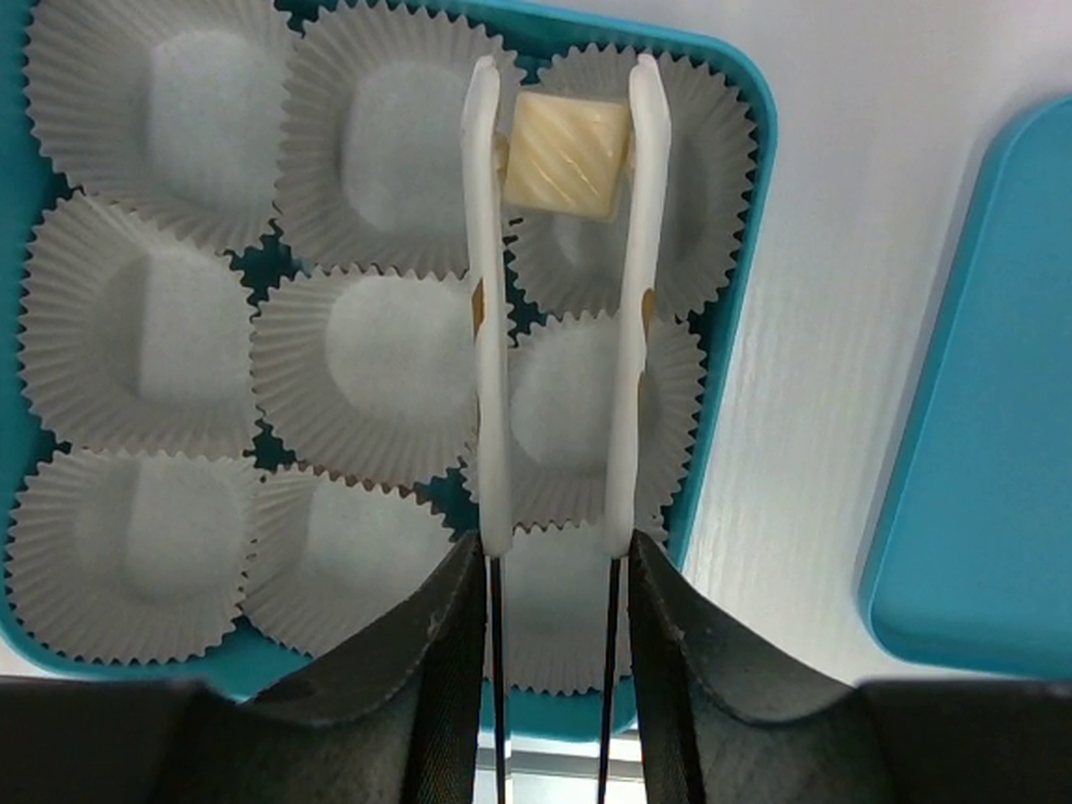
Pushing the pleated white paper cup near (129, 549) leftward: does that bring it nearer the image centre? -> No
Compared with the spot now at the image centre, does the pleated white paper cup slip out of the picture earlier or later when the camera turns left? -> Later
